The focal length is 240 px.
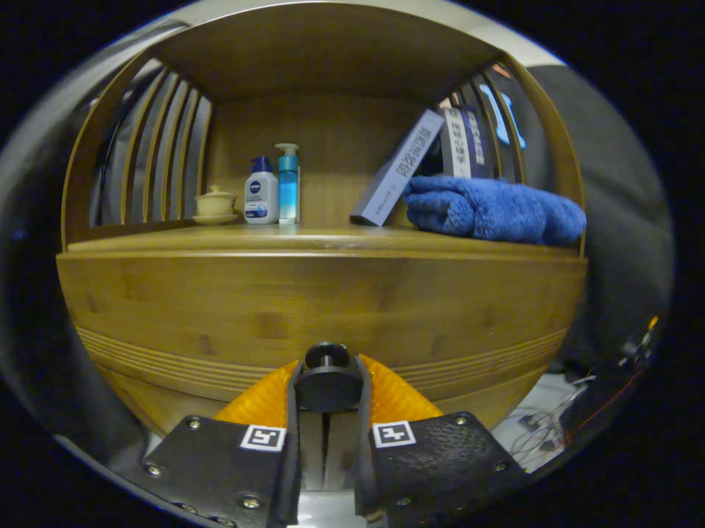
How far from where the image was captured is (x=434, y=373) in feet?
0.536

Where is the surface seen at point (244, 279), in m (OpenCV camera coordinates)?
(-0.064, 0.010, 0.134)

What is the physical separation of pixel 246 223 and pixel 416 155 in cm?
32.3

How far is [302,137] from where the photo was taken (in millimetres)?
434

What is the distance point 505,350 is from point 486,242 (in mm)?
115

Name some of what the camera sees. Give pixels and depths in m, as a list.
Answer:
- drawer (324, 308): 0.144 m

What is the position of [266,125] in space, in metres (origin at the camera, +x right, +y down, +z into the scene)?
(-0.175, -0.350, 0.414)

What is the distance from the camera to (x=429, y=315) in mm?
153

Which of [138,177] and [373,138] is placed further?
[373,138]

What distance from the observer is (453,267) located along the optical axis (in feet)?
0.483

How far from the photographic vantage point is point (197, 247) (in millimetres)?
129

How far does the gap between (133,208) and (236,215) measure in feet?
0.636

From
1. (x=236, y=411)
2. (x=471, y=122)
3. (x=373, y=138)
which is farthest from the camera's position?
(x=373, y=138)

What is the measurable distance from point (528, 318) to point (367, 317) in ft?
0.505

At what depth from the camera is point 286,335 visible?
0.473 feet

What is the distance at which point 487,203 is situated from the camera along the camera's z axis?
154 millimetres

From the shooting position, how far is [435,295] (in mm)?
150

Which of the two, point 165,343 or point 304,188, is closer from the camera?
point 165,343
